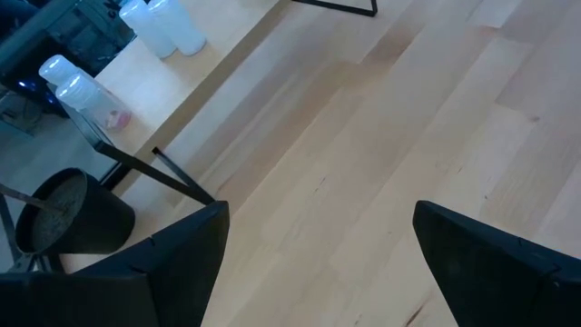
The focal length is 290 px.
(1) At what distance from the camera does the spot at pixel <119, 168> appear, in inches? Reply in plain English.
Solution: 20.3 in.
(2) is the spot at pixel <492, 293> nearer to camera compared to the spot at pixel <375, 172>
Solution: Yes.
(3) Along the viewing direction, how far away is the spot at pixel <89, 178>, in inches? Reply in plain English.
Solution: 15.6 in from the camera.
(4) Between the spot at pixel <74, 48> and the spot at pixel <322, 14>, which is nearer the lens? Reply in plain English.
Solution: It's the spot at pixel <322, 14>.
